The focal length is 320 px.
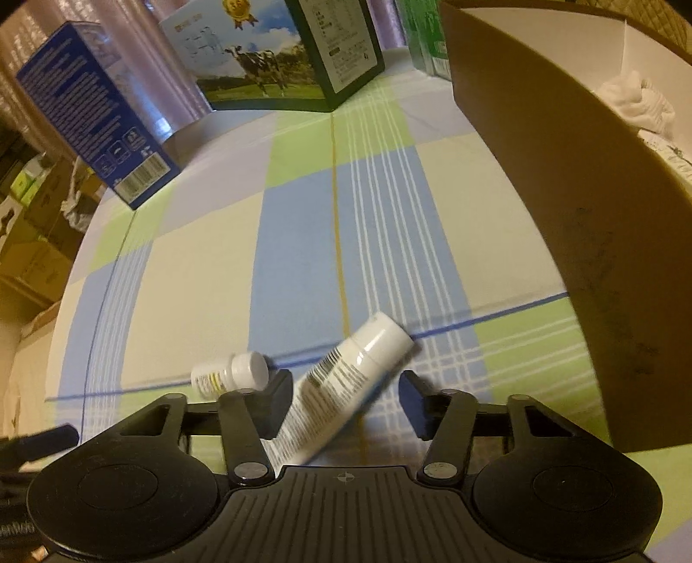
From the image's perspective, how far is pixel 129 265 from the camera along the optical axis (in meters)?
0.317

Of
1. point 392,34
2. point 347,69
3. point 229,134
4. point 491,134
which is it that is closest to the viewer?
point 491,134

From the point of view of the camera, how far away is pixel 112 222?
1.264ft

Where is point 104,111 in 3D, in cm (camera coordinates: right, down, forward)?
(-28.5, -22.3, 25.5)

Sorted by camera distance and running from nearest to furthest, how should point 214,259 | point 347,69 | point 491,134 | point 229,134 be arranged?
point 491,134
point 214,259
point 347,69
point 229,134

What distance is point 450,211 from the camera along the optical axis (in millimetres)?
222

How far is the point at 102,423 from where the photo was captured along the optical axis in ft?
0.746

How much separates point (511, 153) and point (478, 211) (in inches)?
2.10

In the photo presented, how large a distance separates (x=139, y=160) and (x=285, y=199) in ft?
0.773

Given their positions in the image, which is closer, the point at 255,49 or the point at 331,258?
the point at 331,258

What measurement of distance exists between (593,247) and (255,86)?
42.2 centimetres

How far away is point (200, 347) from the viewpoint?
0.759ft

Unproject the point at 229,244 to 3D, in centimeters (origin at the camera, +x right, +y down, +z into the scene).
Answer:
(-10.3, -5.0, 27.4)

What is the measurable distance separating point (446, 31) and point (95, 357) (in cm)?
47.2

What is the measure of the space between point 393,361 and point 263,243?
153 mm

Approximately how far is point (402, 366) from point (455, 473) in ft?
0.413

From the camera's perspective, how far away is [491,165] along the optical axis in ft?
0.761

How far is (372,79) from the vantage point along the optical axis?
1.155ft

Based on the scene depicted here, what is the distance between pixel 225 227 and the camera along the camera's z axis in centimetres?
28.7

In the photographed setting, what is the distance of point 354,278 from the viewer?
219 millimetres

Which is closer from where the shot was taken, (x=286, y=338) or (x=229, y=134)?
(x=286, y=338)

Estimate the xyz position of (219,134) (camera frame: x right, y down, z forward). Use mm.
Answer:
(-181, -239, 398)
